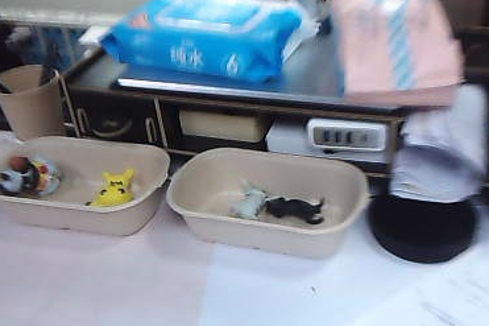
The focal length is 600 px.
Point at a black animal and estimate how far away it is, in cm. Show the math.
Location: (280, 206)
Edge pixels: (265, 208), (320, 212)
Apparent span = √((320 − 265)² + (212 − 208)²) = 55 px
Real span ≈ 5.6 cm
Distance = focal length × real span / apparent span = 600 × 5.6 / 55 = 61.1 cm
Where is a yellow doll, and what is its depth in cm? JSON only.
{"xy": [116, 193], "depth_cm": 62.6}
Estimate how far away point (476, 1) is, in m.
0.694
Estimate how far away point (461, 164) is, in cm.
53.9
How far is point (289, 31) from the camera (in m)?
0.628
